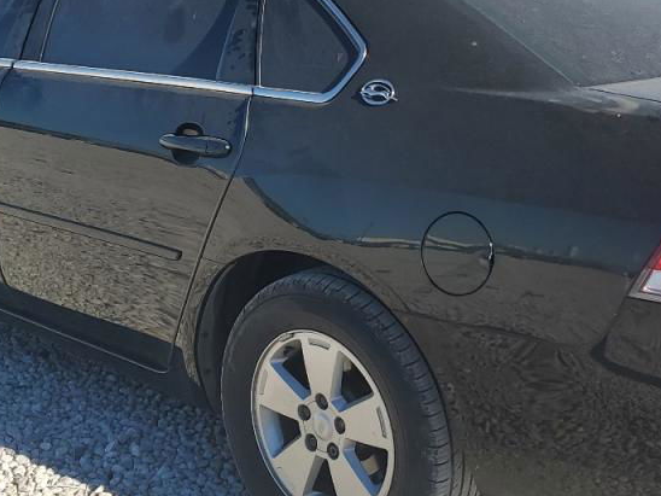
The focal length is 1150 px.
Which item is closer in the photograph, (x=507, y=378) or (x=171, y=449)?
(x=507, y=378)

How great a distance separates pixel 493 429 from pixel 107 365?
1.43 m

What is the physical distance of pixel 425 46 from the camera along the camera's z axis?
266 cm

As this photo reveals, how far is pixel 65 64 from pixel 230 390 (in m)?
1.17

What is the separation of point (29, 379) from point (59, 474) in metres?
0.73

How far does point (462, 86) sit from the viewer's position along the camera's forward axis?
2562 millimetres

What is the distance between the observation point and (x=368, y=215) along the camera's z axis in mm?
2604

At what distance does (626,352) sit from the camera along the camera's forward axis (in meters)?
2.25

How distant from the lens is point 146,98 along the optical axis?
320 cm

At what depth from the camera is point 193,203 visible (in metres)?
3.02

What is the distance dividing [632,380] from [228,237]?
1131 millimetres

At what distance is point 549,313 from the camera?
7.64 ft

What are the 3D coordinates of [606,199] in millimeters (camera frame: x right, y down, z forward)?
(552, -97, 2273)

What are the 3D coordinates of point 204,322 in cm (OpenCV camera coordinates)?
(-34, 20, 310)

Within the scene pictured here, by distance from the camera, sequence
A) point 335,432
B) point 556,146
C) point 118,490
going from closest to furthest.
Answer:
point 556,146
point 335,432
point 118,490

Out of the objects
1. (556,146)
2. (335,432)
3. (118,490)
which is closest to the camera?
(556,146)

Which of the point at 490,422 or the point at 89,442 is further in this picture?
the point at 89,442

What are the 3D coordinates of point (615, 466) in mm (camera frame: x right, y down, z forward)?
(591, 452, 2350)

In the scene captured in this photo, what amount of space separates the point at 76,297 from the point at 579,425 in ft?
5.69

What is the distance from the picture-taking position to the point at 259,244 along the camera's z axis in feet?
9.37

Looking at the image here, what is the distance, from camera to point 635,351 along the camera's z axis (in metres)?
2.24

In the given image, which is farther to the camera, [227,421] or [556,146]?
[227,421]

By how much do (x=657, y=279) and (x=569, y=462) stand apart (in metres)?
0.46
